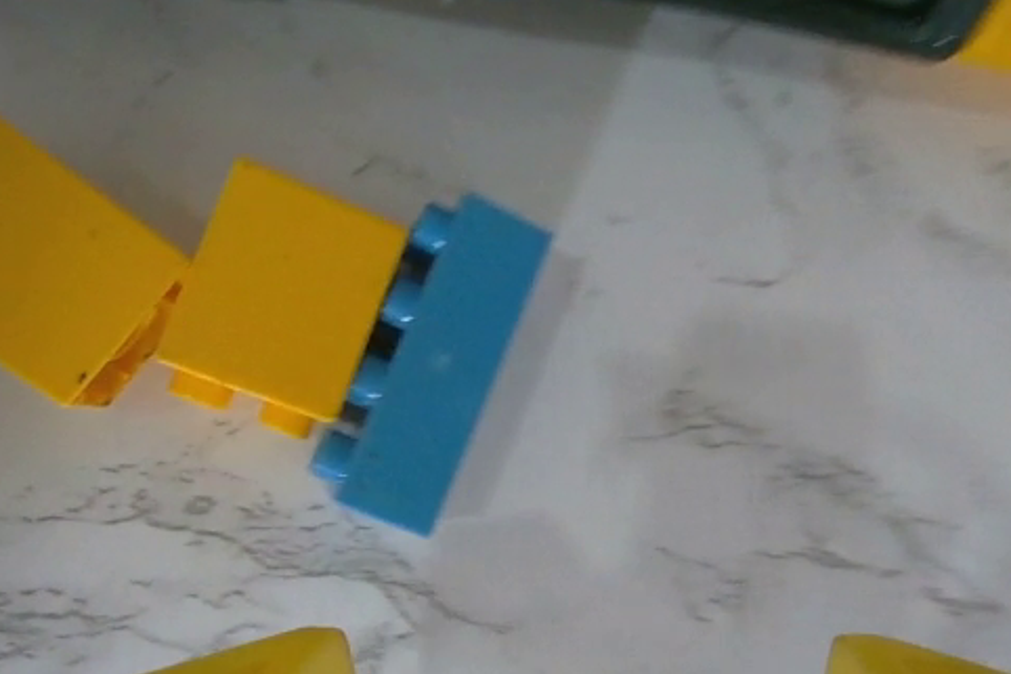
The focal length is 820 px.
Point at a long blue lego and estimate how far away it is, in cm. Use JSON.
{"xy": [456, 297], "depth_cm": 15.5}
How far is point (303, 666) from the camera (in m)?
0.080
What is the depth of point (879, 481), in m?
0.226
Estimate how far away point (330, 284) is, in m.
0.147
